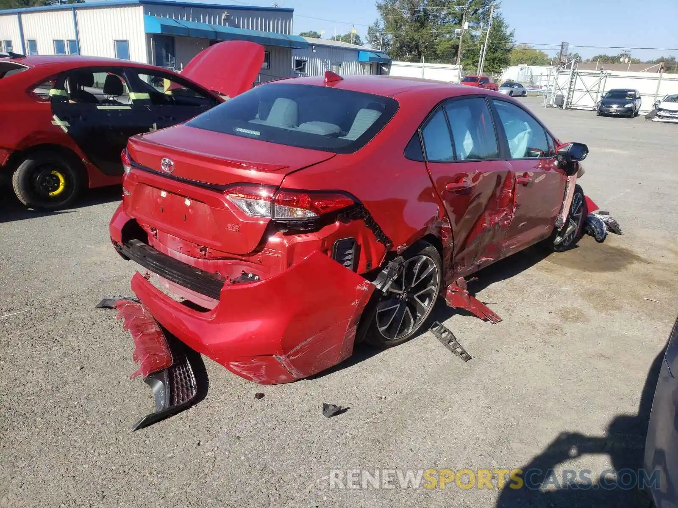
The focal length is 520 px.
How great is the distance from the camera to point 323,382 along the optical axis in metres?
3.13

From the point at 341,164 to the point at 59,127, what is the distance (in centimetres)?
438

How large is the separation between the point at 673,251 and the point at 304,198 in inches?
210

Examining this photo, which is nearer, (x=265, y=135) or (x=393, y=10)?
(x=265, y=135)

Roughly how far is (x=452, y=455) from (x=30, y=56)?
645 cm

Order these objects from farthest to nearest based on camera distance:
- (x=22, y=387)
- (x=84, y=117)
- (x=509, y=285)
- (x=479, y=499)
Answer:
(x=84, y=117) > (x=509, y=285) > (x=22, y=387) > (x=479, y=499)

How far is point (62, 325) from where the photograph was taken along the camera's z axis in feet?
11.6

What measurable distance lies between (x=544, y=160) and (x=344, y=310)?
279 centimetres

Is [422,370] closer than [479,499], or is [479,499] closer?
[479,499]

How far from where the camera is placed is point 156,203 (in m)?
2.99

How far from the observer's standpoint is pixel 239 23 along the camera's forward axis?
26531 millimetres

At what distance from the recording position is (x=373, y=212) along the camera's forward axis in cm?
282

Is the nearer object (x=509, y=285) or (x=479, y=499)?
(x=479, y=499)

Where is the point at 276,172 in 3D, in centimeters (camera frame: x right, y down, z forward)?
(-31, -39, 254)

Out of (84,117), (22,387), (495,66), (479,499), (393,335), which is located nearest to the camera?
(479,499)

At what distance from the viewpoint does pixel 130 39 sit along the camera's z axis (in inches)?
930

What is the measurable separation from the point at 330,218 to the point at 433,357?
55.1 inches

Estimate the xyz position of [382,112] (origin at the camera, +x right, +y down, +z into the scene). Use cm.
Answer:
(27, -88, 326)

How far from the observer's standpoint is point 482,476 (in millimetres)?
2506

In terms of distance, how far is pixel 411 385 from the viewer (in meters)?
3.17

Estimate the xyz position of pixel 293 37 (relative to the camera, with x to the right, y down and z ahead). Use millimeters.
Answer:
(-2475, -11800, 28438)

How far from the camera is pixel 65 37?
26984 millimetres

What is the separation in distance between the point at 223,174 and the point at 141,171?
72 centimetres
